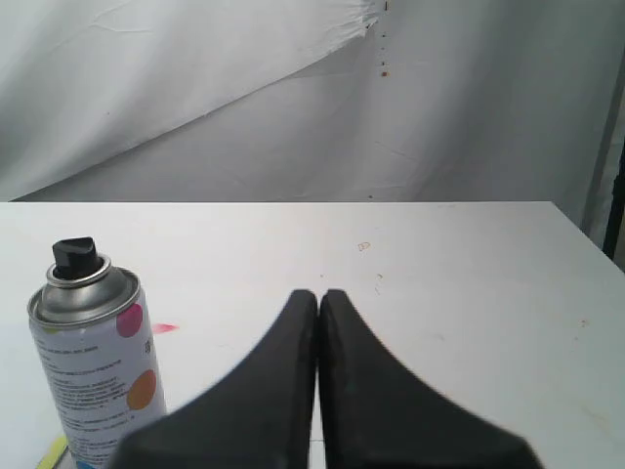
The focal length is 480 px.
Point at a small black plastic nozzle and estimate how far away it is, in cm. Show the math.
Position in the image: (76, 258)
Edge pixels: (74, 238), (79, 278)
Apparent size = sqrt((79 - 74)^2 + (278 - 238)^2) = 40 px
True size: about 2.3 cm
Distance = focal length * true size / apparent size = 480 * 2.3 / 40 = 27.6 cm
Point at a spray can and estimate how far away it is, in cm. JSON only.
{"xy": [90, 321], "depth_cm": 25.5}
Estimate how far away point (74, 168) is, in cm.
95.3
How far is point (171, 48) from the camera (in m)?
0.862
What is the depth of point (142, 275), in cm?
53.4
